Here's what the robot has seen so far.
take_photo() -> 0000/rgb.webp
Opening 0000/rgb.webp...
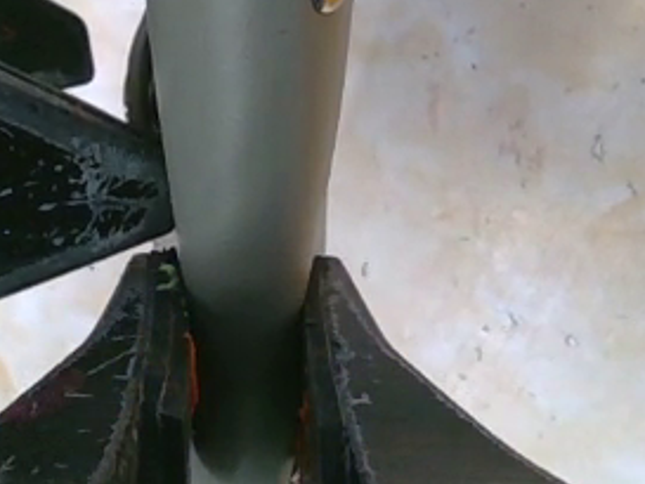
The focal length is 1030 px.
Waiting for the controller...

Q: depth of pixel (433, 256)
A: About 25.3 cm
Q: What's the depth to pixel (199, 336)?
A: About 12.2 cm
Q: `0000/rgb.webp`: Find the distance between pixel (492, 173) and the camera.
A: About 24.2 cm
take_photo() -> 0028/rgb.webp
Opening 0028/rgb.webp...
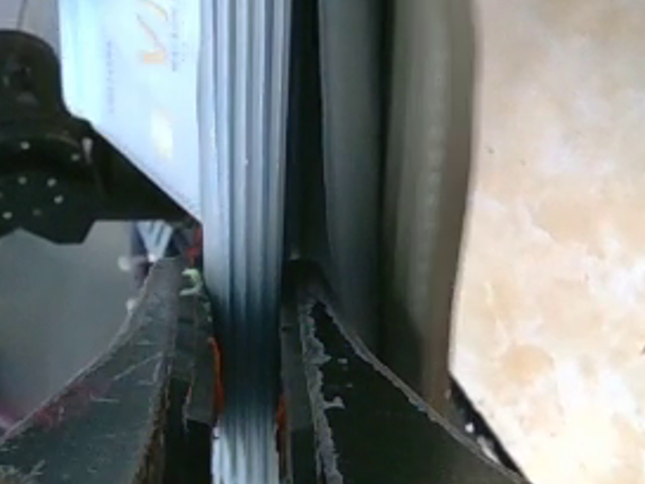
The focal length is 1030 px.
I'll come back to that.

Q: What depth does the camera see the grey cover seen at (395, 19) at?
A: About 12.2 cm
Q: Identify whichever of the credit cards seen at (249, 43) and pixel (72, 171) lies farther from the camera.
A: Pixel (72, 171)
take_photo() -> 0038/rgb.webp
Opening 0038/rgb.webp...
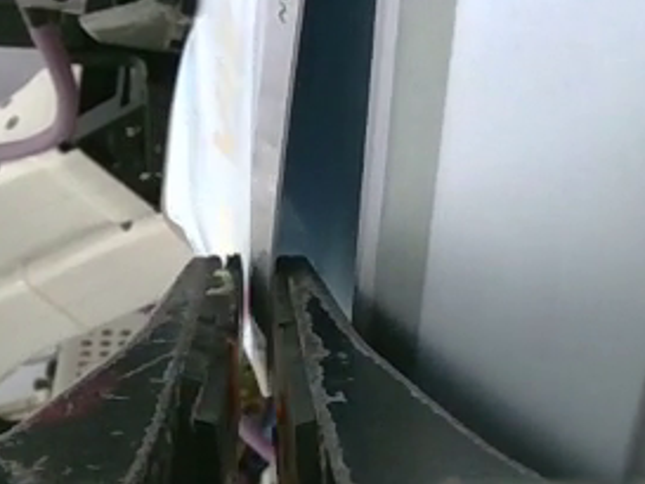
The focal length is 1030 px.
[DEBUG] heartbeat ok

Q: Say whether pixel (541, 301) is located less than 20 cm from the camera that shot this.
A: Yes
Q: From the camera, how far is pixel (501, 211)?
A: About 11.6 cm
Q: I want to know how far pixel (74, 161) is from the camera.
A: About 38.8 cm
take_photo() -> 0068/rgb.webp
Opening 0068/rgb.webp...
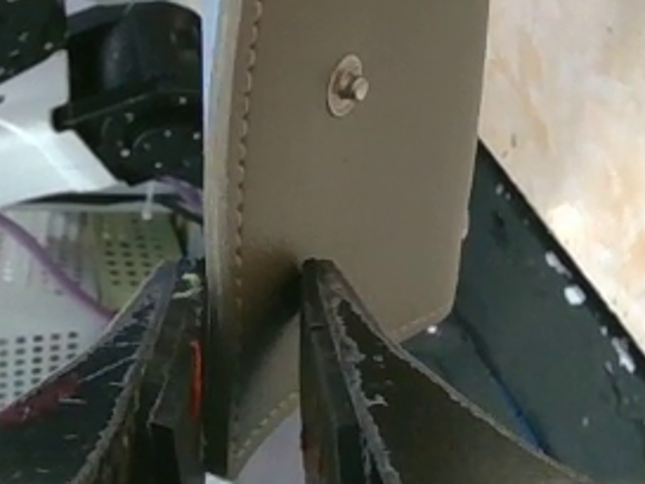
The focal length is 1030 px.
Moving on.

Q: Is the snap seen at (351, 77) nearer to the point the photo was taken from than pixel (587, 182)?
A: Yes
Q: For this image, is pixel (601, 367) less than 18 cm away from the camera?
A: No
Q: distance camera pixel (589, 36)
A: About 35.3 cm
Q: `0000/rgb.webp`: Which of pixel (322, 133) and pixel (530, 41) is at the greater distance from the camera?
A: Pixel (530, 41)
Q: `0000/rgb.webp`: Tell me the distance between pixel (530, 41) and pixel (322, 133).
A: About 13.5 cm
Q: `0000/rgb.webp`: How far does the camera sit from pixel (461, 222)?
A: About 24.8 cm
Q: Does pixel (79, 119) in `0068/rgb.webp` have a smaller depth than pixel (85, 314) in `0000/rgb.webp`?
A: No
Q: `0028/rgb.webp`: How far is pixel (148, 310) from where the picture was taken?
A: About 11.8 cm
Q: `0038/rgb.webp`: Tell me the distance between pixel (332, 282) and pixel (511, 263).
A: About 4.0 cm
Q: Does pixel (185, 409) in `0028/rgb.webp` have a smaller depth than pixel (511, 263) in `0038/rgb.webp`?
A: Yes
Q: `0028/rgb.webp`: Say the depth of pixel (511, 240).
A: About 36.1 cm
